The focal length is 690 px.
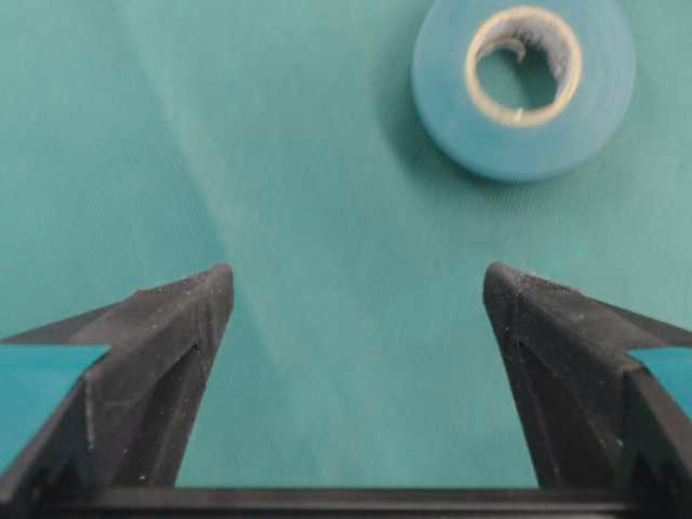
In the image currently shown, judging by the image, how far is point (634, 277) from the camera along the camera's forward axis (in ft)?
0.770

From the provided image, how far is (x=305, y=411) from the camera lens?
0.238m

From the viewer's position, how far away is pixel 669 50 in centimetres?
23.8

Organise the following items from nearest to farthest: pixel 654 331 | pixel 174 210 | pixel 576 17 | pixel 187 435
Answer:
pixel 654 331
pixel 187 435
pixel 576 17
pixel 174 210

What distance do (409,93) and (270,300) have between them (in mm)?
87

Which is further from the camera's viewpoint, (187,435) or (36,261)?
(36,261)

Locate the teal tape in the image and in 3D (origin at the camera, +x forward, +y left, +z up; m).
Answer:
(524,85), at (0.240, -0.066, 0.059)

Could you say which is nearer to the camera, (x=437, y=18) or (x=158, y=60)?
(x=437, y=18)

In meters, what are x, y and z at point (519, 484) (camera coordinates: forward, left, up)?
(0.232, -0.063, -0.078)

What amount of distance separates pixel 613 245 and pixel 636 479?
6.24 inches

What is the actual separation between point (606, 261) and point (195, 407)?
0.511 ft

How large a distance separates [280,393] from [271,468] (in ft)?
0.085

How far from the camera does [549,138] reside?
0.724 ft

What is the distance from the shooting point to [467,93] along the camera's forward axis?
0.223 m

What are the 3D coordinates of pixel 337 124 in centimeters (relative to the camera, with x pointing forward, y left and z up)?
(24.3, -0.1, 4.6)

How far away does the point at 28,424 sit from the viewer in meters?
0.091

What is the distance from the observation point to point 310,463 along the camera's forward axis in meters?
0.236

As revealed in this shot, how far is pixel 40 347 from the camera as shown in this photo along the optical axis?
0.106 meters
